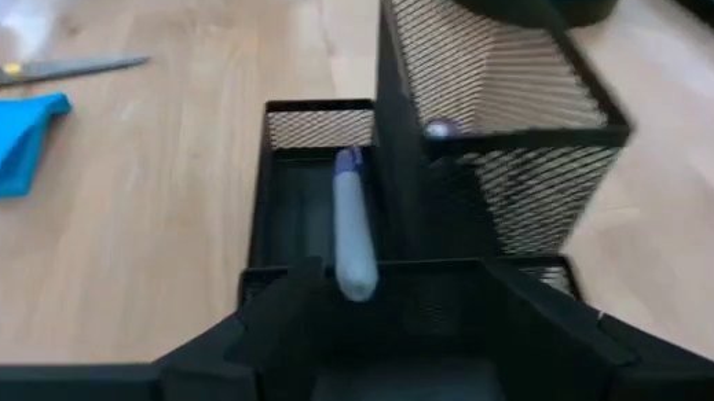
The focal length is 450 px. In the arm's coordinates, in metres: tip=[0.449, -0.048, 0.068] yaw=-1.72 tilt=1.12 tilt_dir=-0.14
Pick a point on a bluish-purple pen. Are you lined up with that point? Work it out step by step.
Bluish-purple pen: pixel (351, 225)
Going straight down, the gripper lands at: (384, 383)
Error right in the picture ≈ -0.012 m
Error up in the picture ≈ 0.026 m
Picture right, in the arm's axes = (cos(yaw), sin(yaw)) = (cos(-1.72), sin(-1.72)) = (-0.149, -0.989)
Picture up, in the arm's axes = (-sin(yaw), cos(yaw)) = (0.989, -0.149)
Move = error right · picture right + error up · picture up = -0.012 · (-0.149, -0.989) + 0.026 · (0.989, -0.149) = (0.028, 0.008) m
Target = tip + move = (0.449, -0.048) + (0.028, 0.008) = (0.477, -0.040) m
Length of the move = √(0.028² + 0.008²) = 0.029 m
Lined up (within 0.02 m)? 0.029 ≥ 0.02, so no
